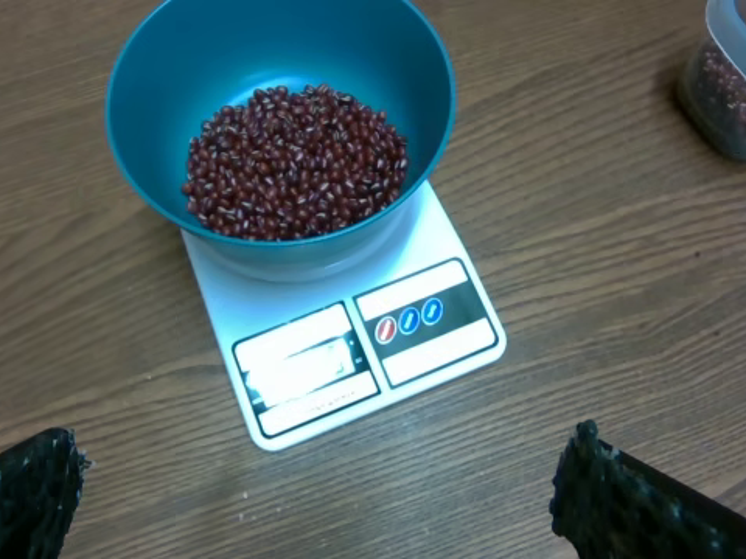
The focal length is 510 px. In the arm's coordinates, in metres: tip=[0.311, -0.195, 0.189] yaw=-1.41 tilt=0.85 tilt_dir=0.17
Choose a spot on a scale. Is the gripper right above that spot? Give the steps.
Scale: at (350, 339)
Where the gripper would land: (328, 478)
Offset right in the picture ≈ 0.012 m
Offset up in the picture ≈ 0.072 m
Picture right, in the arm's axes = (cos(yaw), sin(yaw)) = (cos(-1.41), sin(-1.41)) = (0.160, -0.987)
Picture up, in the arm's axes = (-sin(yaw), cos(yaw)) = (0.987, 0.160)
Move = offset right * picture right + offset up * picture up = 0.012 * (0.160, -0.987) + 0.072 * (0.987, 0.160) = (0.073, 0.000) m
Target = tip + move = (0.311, -0.195) + (0.073, 0.000) = (0.384, -0.195) m
Distance to move = sqrt(0.073^2 + 0.000^2) = 0.073 m
Lined up (within 0.02 m)? 0.073 >= 0.02, so no
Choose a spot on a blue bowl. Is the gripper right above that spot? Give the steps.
Blue bowl: at (212, 48)
Where the gripper would land: (328, 478)
Offset right in the picture ≈ -0.068 m
Offset up in the picture ≈ 0.229 m
Picture right, in the arm's axes = (cos(yaw), sin(yaw)) = (cos(-1.41), sin(-1.41)) = (0.160, -0.987)
Picture up, in the arm's axes = (-sin(yaw), cos(yaw)) = (0.987, 0.160)
Move = offset right * picture right + offset up * picture up = -0.068 * (0.160, -0.987) + 0.229 * (0.987, 0.160) = (0.215, 0.104) m
Target = tip + move = (0.311, -0.195) + (0.215, 0.104) = (0.526, -0.091) m
Distance to move = sqrt(0.215^2 + 0.104^2) = 0.239 m
Lined up (within 0.02 m)? 0.239 >= 0.02, so no
